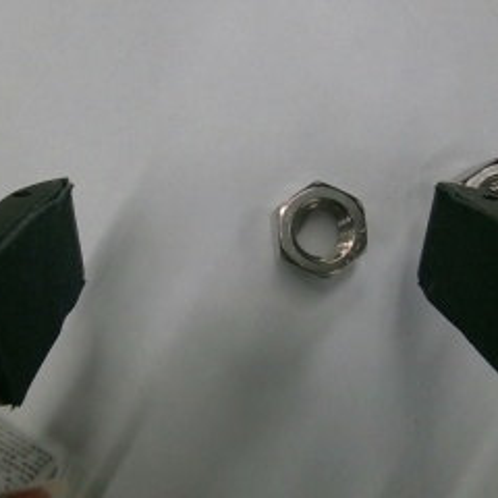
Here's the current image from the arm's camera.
How far back from the lens is the small silver nut at pixel x=318, y=196?
Answer:
10.6 centimeters.
How wide should I open the fingers to get around the small silver nut at pixel x=318, y=196?
Answer:
2.0 centimeters.
